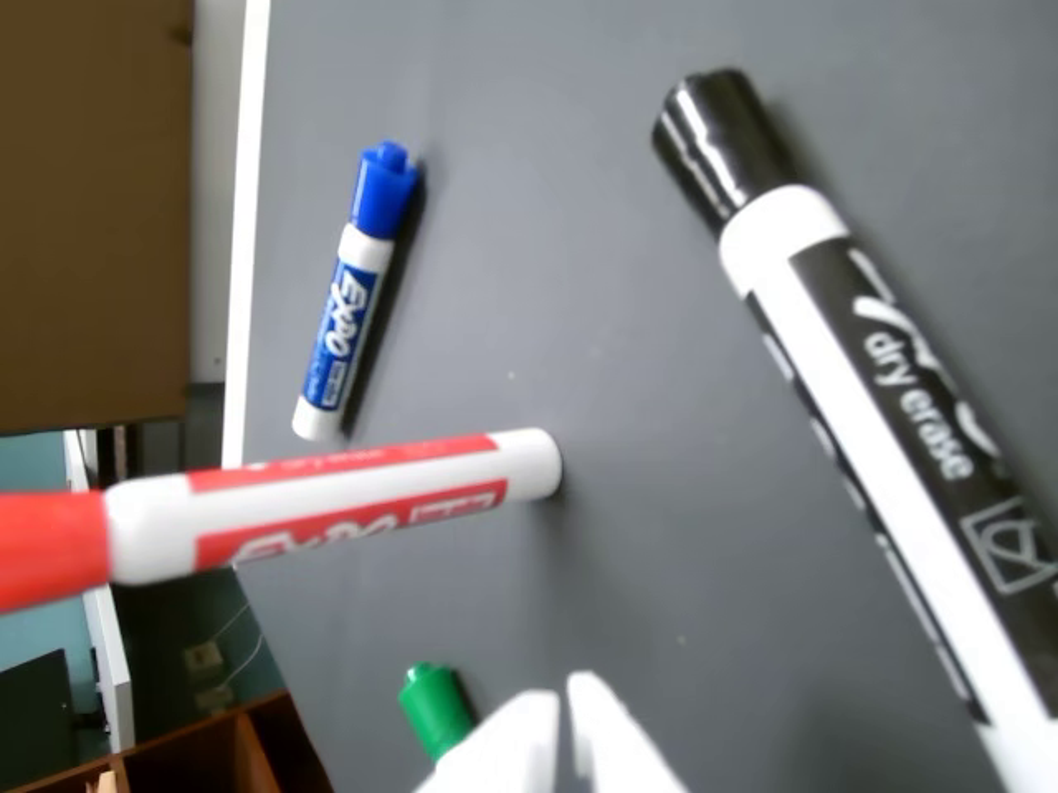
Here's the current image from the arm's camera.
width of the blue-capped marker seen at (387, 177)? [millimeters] Around 15 millimeters.
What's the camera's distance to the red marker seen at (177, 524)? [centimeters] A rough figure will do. Around 9 centimeters.
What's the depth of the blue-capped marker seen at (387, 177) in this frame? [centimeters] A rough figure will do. Around 16 centimeters.
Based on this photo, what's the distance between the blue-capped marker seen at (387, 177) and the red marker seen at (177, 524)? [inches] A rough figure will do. Around 4 inches.
